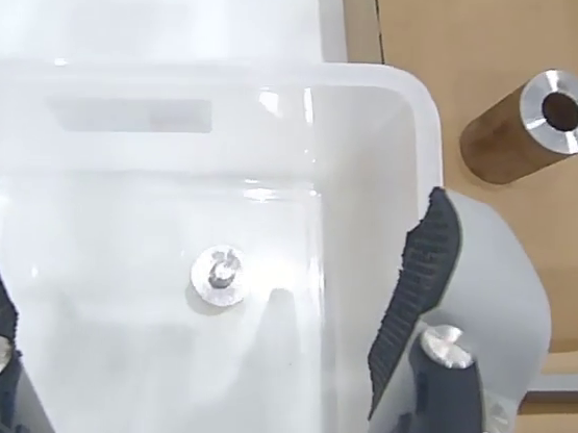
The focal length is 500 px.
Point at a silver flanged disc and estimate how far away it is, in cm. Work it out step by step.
Position in the image: (218, 272)
Endpoints: (213, 247), (221, 306)
Span in the image = √((221 − 213)² + (306 − 247)²) = 60 px
Actual span ≈ 2.3 cm
Depth = focal length × actual span / span in the image = 500 × 2.3 / 60 = 19.2 cm
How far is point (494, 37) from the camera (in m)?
0.267
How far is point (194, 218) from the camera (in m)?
0.249
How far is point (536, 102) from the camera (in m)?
0.206
